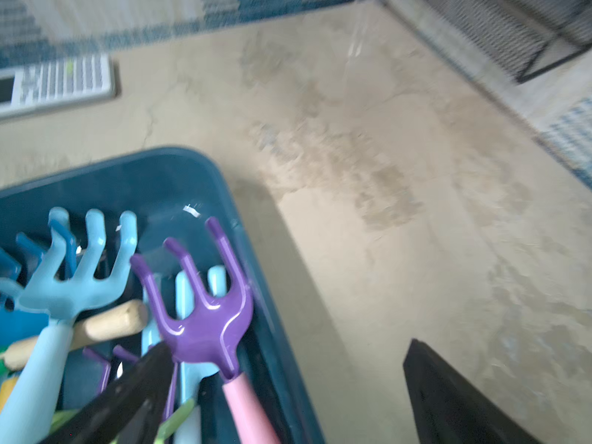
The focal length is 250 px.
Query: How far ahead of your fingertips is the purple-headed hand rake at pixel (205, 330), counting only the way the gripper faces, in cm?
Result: 7.4 cm
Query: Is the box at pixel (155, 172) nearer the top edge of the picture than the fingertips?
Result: Yes
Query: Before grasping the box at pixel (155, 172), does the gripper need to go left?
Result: Yes
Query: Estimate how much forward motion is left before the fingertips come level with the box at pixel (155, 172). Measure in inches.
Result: 7.0 in
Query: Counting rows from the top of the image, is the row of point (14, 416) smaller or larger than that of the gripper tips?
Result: Larger
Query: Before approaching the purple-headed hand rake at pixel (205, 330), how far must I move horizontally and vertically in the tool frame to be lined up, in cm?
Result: Left: 6.8 cm, then down: 6.9 cm
